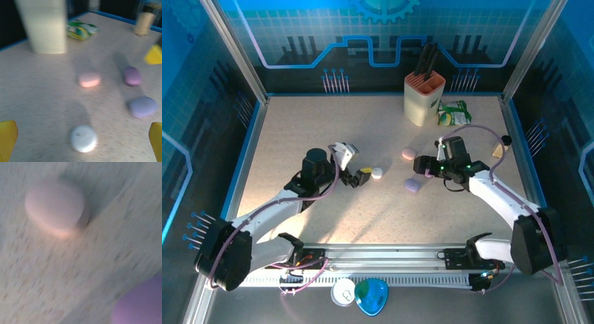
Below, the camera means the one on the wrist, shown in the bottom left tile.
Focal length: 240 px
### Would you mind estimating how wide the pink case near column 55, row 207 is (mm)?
approximately 61 mm

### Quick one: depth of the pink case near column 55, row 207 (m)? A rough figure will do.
approximately 0.20 m

